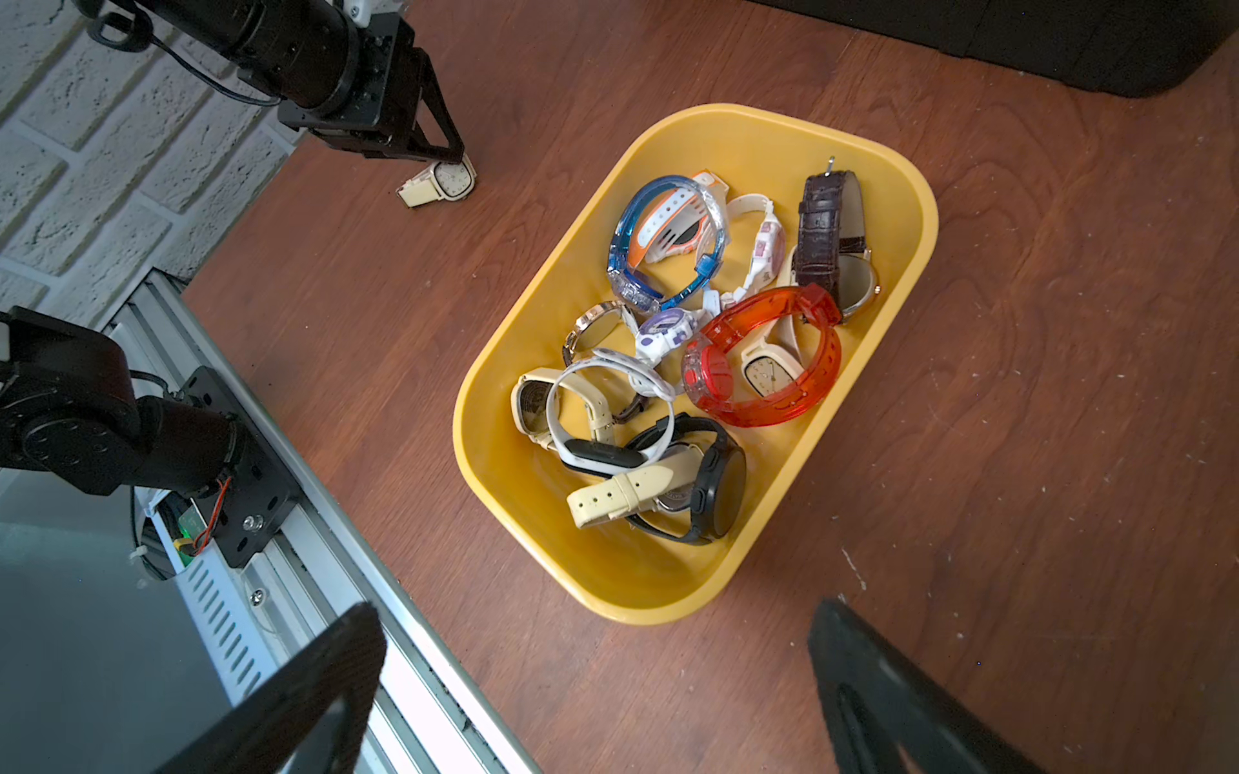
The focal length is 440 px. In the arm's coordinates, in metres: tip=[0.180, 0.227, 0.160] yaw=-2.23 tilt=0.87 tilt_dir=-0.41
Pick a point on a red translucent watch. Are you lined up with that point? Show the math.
Red translucent watch: pixel (707, 369)
Going straight down, the gripper lands at: (667, 601)
Gap right in the picture ≈ 0.021 m
Gap up in the picture ≈ 0.101 m
Picture right, in the arm's axes = (cos(yaw), sin(yaw)) = (cos(-2.23), sin(-2.23)) = (-0.612, -0.790)
Picture up, in the arm's axes = (-sin(yaw), cos(yaw)) = (0.790, -0.612)
Move = gap right × picture right + gap up × picture up = 0.021 × (-0.612, -0.790) + 0.101 × (0.790, -0.612) = (0.067, -0.078) m
Goal = tip + move = (0.180, 0.227) + (0.067, -0.078) = (0.247, 0.149) m
Distance to move = √(0.067² + (-0.078)²) = 0.103 m
Lined up (within 0.02 m)? 0.103 ≥ 0.02, so no
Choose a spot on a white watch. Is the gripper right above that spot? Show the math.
White watch: pixel (445, 181)
Going straight down, the gripper lands at: (667, 601)
Gap right in the picture ≈ -0.188 m
Gap up in the picture ≈ 0.302 m
Picture right, in the arm's axes = (cos(yaw), sin(yaw)) = (cos(-2.23), sin(-2.23)) = (-0.612, -0.790)
Picture up, in the arm's axes = (-sin(yaw), cos(yaw)) = (0.790, -0.612)
Move = gap right × picture right + gap up × picture up = -0.188 × (-0.612, -0.790) + 0.302 × (0.790, -0.612) = (0.354, -0.036) m
Goal = tip + move = (0.180, 0.227) + (0.354, -0.036) = (0.534, 0.191) m
Distance to move = √(0.354² + (-0.036)²) = 0.356 m
Lined up (within 0.02 m)? 0.356 ≥ 0.02, so no
